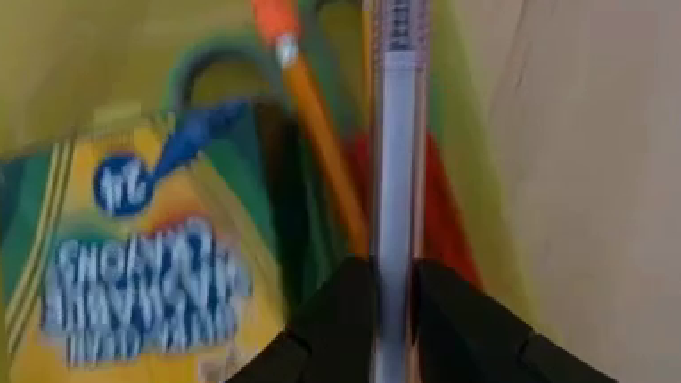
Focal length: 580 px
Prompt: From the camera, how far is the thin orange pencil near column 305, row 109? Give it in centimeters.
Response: 14.5 cm

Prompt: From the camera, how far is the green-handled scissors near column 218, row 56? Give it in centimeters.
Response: 16.6 cm

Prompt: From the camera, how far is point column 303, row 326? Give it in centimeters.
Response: 7.7 cm

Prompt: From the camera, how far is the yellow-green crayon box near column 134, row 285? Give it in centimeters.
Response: 12.7 cm

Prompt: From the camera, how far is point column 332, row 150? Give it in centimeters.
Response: 14.2 cm

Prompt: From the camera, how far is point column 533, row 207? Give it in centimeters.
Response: 16.7 cm

